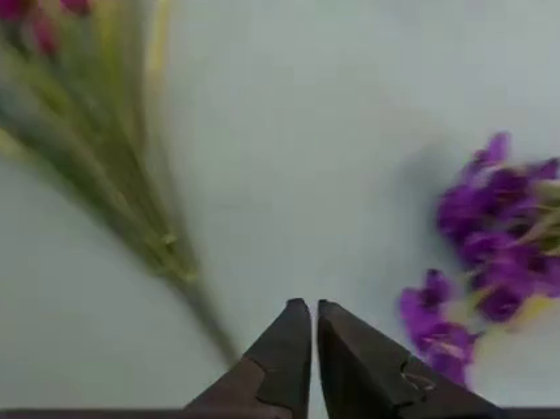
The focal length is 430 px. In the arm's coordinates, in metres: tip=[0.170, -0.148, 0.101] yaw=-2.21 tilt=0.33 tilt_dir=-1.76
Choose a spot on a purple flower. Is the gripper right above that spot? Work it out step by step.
Purple flower: pixel (422, 301)
Where the gripper would land: (231, 237)
Error right in the picture ≈ 0.105 m
Error up in the picture ≈ -0.041 m
Picture right, in the arm's axes = (cos(yaw), sin(yaw)) = (cos(-2.21), sin(-2.21)) = (-0.597, -0.803)
Picture up, in the arm's axes = (-sin(yaw), cos(yaw)) = (0.803, -0.597)
Move = error right · picture right + error up · picture up = 0.105 · (-0.597, -0.803) + (-0.041) · (0.803, -0.597) = (-0.096, -0.060) m
Target = tip + move = (0.170, -0.148) + (-0.096, -0.060) = (0.074, -0.208) m
Length of the move = √((-0.096)² + (-0.060)²) = 0.113 m
Lined up (within 0.02 m)? 0.113 ≥ 0.02, so no
